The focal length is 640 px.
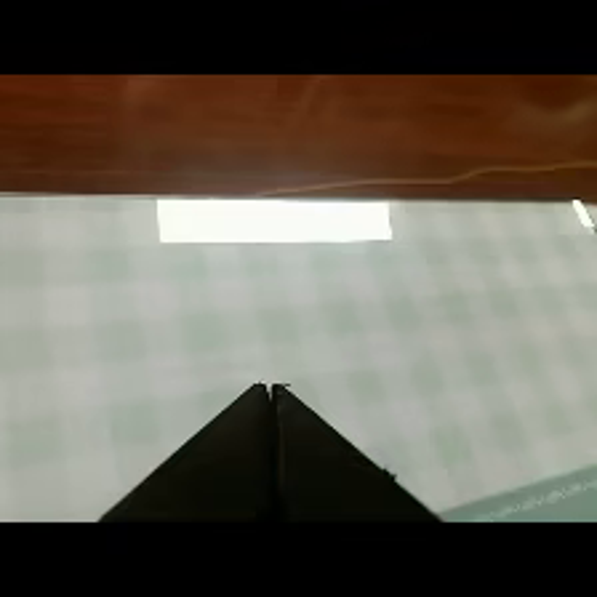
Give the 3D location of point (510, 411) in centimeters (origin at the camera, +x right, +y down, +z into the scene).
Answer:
(24.6, 10.9, 67.8)

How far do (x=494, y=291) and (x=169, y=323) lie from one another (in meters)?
0.397

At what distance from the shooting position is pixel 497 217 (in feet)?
2.683

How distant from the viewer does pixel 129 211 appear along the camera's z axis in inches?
23.82

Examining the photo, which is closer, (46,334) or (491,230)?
(46,334)

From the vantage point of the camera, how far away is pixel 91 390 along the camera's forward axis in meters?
0.520

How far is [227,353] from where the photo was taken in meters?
0.582

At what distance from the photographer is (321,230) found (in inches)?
27.23

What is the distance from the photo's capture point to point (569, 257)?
839 millimetres

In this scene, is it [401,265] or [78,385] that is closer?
[78,385]

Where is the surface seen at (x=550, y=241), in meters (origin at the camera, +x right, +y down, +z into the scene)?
(0.357, -0.089, 0.839)

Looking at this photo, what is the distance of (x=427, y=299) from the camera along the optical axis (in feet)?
2.315

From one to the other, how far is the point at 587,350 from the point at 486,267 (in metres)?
0.158

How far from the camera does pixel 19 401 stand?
1.623 feet

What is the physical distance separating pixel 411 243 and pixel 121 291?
34.4cm

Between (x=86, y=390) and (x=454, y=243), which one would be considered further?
(x=454, y=243)

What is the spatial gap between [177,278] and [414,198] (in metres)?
0.325

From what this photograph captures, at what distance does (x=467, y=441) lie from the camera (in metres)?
0.640

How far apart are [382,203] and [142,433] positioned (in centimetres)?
39.3

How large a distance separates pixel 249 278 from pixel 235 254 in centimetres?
2.8

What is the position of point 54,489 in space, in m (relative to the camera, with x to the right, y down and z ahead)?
(-0.167, 0.135, 0.477)
